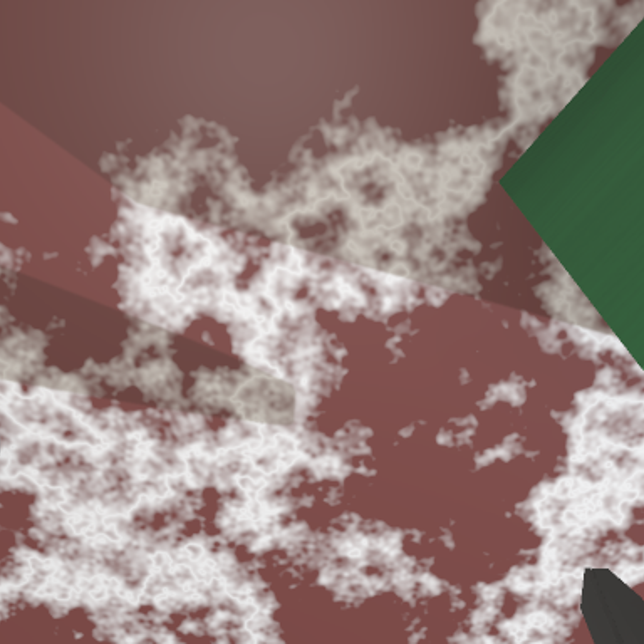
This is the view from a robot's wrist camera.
1. What advance is still needed to bring the fingertips level with the surface at 7,415? Reply in plain English.
The forward distance from the fingertips along the gripper's pointing direction to the surface at 7,415 is 3.5 centimetres.
2. how far from the surface at 413,539 are the gripper tips right now
Reply in plain English.
From the end effector fingertips to the surface at 413,539 it is 4.8 centimetres.
3. What distance is the surface at 530,334 from the robot's fingertips? Reply in plain English.
Right now, the surface at 530,334 is 6.6 centimetres from the gripper tips.
4. Please state the horizontal and vertical adjustment that aligns the gripper's axis with the surface at 7,415. Reply in plain English.
You point straight at the surface at 7,415 after moving 5.7 centimetres to the left and 1.4 centimetres up.
